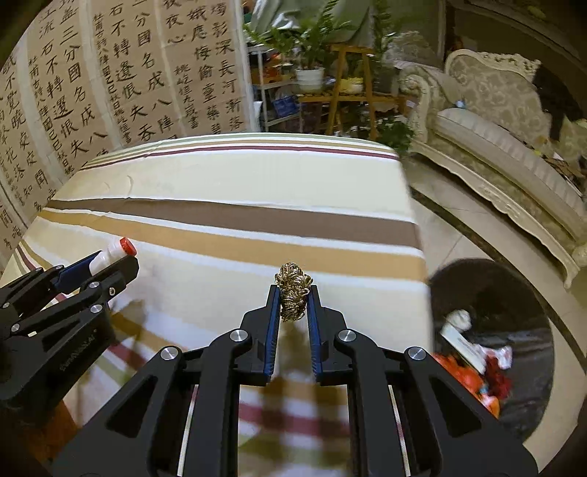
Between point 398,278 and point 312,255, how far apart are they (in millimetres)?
68

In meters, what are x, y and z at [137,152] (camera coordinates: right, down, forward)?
(-0.328, -0.178, 0.365)

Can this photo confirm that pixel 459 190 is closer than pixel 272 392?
No

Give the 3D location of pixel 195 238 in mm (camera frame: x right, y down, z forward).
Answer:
(-90, 1, 191)

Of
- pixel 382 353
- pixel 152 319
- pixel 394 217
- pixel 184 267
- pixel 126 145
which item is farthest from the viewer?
pixel 126 145

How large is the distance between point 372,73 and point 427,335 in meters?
1.248

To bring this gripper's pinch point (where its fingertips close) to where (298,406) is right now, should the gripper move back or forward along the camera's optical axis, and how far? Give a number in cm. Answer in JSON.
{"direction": "back", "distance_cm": 2.8}

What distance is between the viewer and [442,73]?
106.1cm

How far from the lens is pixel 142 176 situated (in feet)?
0.930

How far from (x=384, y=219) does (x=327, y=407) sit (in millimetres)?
157

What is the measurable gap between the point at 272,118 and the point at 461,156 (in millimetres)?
1223

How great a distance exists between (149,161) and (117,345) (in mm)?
312

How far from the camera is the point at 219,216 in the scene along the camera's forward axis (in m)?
0.208

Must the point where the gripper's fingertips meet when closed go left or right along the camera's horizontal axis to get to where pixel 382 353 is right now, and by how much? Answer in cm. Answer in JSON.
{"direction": "right", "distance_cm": 2.8}

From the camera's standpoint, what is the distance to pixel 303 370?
0.116 metres

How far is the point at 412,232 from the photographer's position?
181mm

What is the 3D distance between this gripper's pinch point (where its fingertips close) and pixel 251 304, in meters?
0.036

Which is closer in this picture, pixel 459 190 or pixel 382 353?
pixel 382 353

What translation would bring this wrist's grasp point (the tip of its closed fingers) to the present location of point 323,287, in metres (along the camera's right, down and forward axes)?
(0.019, -0.002, 0.024)

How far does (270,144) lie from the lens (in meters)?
0.306

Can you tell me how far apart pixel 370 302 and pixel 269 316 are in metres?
0.081

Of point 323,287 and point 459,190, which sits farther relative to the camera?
point 459,190

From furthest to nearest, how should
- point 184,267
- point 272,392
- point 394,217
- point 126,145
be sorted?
point 126,145
point 394,217
point 184,267
point 272,392

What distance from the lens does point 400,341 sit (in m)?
0.122

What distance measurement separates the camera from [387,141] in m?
1.189

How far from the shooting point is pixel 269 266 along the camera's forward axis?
167 millimetres

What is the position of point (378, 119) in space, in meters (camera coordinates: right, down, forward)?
(0.555, -0.779, 1.288)
